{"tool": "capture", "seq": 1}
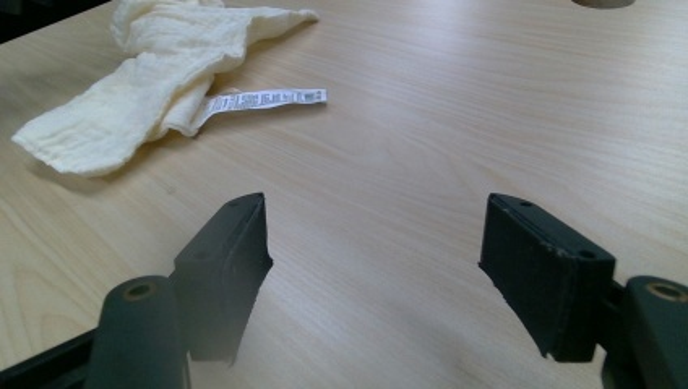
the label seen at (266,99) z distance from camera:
25 cm
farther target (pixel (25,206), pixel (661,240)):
pixel (25,206)
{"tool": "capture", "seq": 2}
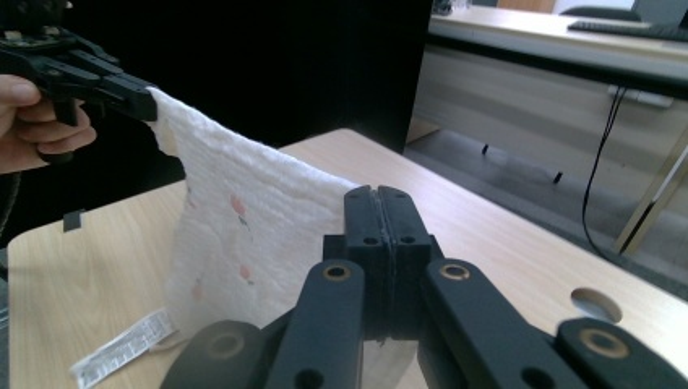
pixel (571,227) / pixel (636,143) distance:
44 cm
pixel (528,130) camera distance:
150 cm
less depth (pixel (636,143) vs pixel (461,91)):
pixel (636,143)
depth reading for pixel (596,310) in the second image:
39 cm
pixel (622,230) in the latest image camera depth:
146 cm
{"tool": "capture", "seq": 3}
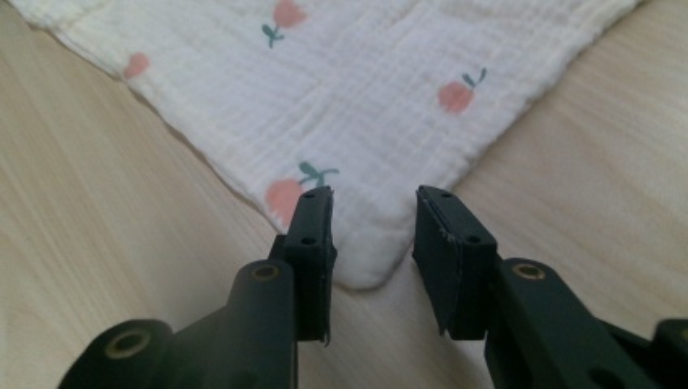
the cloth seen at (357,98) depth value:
14 cm
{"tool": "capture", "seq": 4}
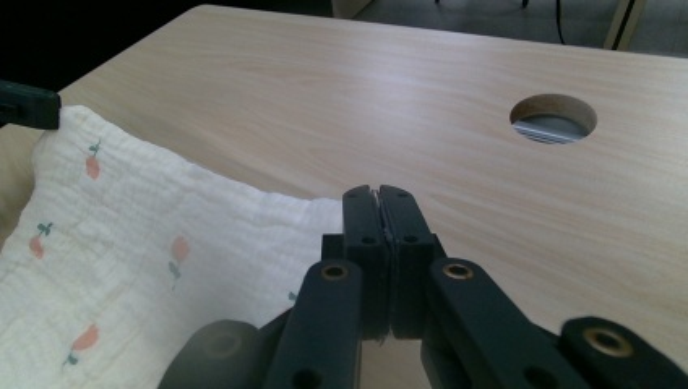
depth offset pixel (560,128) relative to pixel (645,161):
4 cm
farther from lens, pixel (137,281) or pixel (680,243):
pixel (137,281)
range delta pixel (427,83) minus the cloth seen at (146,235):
7 cm
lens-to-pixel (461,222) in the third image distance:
8 cm
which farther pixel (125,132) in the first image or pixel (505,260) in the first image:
pixel (125,132) in the first image
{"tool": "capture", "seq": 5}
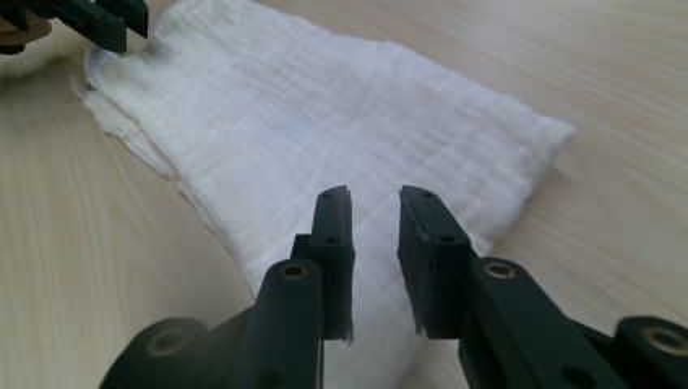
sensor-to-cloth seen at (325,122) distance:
19 cm
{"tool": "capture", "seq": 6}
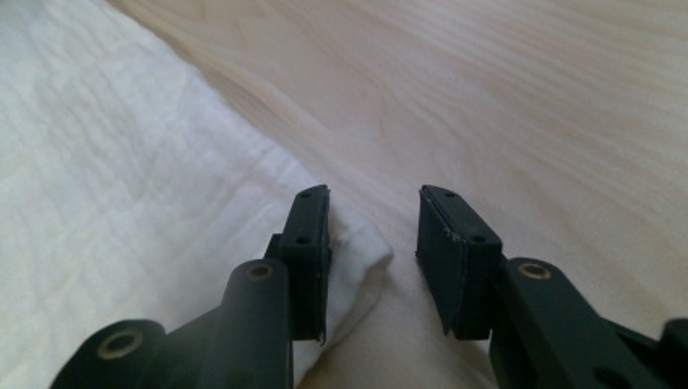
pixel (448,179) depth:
12 cm
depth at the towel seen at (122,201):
12 cm
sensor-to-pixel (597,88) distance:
13 cm
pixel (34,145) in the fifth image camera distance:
25 cm
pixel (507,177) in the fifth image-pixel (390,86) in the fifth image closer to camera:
pixel (507,177) in the fifth image
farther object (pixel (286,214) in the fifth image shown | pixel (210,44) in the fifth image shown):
pixel (210,44) in the fifth image shown
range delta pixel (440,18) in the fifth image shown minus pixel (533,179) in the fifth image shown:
8 cm
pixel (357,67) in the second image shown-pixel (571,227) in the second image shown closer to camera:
pixel (357,67) in the second image shown
